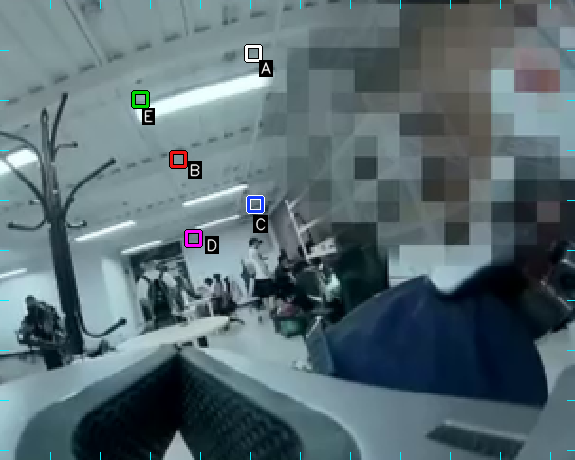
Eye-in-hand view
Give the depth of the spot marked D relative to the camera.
Roughly 4.06 meters.

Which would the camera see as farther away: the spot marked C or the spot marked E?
The spot marked C, by depth.

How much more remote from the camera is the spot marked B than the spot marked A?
The spot marked B sits 1.28 meters further back.

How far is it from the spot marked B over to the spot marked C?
Looks like 1.34 meters.

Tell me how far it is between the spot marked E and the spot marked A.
I'd say 1.13 meters.

